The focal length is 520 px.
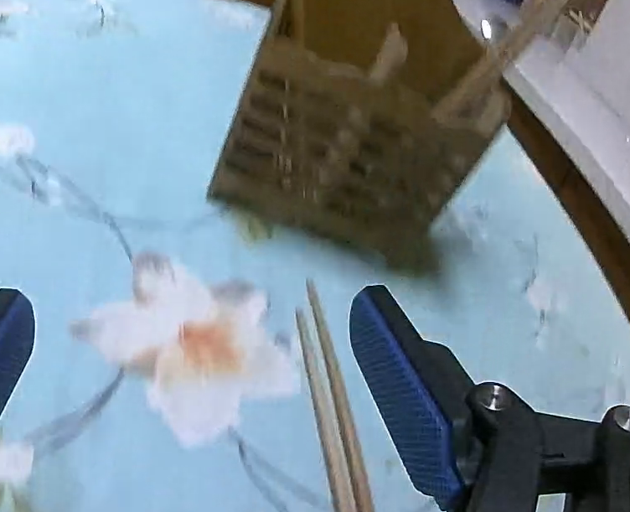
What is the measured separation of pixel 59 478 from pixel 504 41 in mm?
334

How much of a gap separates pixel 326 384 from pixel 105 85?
0.867 feet

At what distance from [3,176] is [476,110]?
0.938 feet

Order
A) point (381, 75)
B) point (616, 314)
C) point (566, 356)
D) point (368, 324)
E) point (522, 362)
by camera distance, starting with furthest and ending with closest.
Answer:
1. point (616, 314)
2. point (566, 356)
3. point (522, 362)
4. point (381, 75)
5. point (368, 324)

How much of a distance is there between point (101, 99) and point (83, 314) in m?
0.183

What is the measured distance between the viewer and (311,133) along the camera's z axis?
28.7 centimetres

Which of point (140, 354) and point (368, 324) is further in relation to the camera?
point (140, 354)

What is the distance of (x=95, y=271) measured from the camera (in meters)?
0.248

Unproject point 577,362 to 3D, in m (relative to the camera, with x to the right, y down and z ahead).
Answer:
(0.219, 0.094, 0.381)

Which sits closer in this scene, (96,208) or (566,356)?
(96,208)

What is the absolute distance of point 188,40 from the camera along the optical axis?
443 millimetres

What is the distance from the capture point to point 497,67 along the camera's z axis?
0.296 meters

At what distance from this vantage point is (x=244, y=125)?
0.285m

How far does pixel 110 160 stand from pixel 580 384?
38.6 cm

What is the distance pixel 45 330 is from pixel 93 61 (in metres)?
0.247

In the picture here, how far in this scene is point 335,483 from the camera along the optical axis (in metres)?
0.233

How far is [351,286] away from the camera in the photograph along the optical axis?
0.327 meters

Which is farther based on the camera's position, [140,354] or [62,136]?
[62,136]

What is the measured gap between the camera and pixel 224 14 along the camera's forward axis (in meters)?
0.513

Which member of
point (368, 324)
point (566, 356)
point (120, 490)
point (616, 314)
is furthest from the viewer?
point (616, 314)

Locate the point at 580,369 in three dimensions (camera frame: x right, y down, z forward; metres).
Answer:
(0.220, 0.099, 0.378)

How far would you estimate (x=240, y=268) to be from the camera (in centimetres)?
29.5

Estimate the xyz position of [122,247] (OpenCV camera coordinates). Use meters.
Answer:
(-0.103, -0.003, 0.265)
